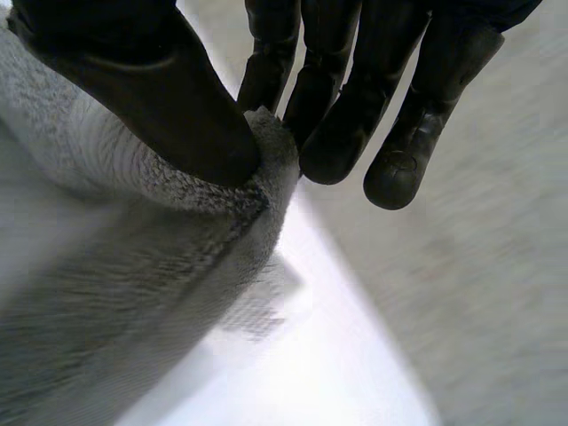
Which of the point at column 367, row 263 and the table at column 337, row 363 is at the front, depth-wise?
Looks like the table at column 337, row 363.
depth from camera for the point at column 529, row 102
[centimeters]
Maybe 46.0 centimeters.
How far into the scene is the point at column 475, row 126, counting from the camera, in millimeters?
The camera is 494 millimeters from the point at column 475, row 126.
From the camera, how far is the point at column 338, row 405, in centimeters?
I'd say 46.8 centimeters.
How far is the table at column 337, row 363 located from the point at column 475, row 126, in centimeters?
About 39.2 centimeters, straight-line.
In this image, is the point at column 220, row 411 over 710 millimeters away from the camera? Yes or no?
no
